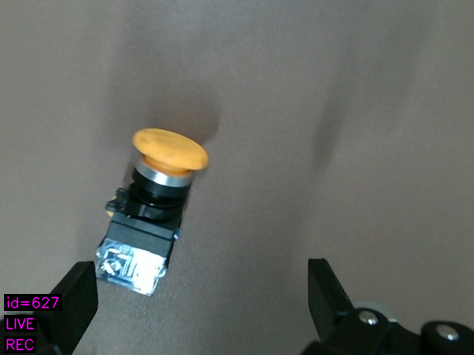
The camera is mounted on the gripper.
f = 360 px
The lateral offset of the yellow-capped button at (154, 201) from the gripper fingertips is 0.9 inches left.
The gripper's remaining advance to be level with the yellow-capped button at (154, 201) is 0.5 inches.
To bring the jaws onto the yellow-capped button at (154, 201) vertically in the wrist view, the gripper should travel 1.1 inches up.
